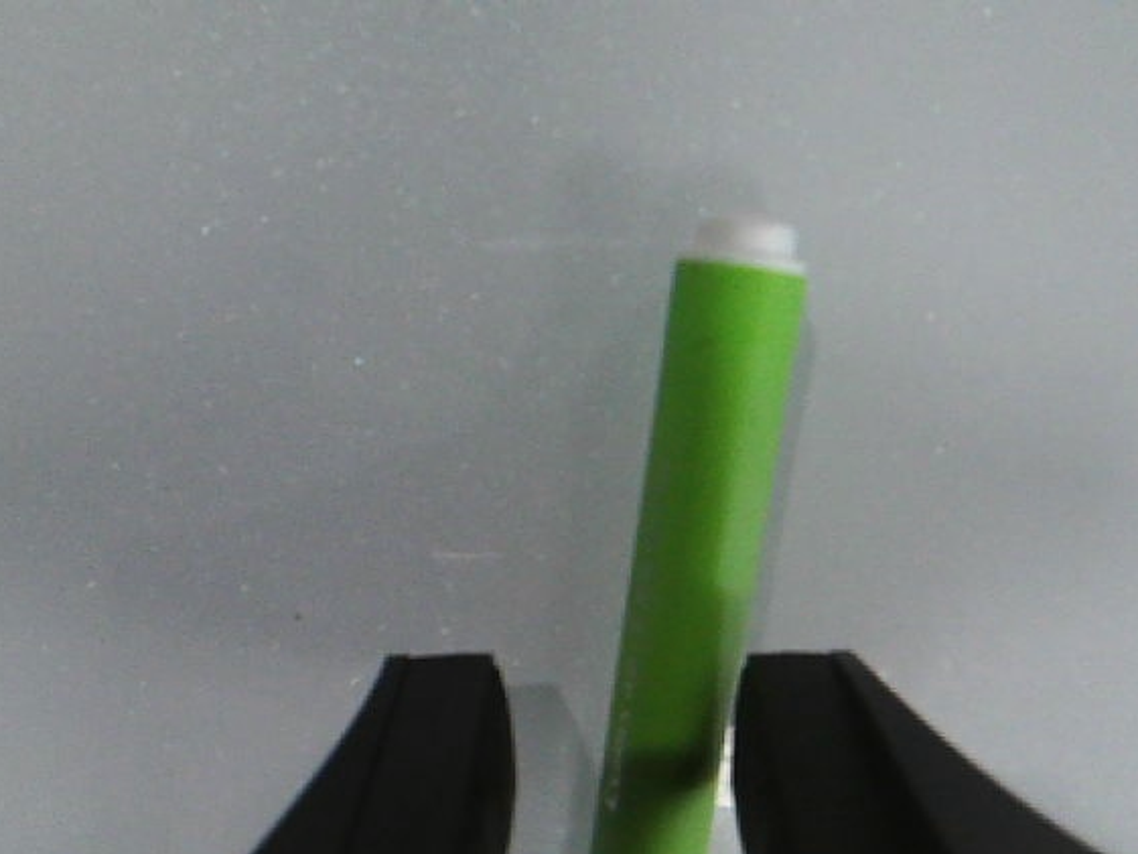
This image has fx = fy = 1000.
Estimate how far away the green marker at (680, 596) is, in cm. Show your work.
True size ≈ 1.4 cm
Endpoints: (630, 589), (751, 607)
Size in pixels = √((751 - 630)² + (607 - 589)²) = 122 px
Distance = focal length · true size / size in pixels = 1000 · 1.4 / 122 = 11.5 cm
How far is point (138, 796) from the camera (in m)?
0.138
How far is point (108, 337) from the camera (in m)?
0.128
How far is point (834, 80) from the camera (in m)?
0.121
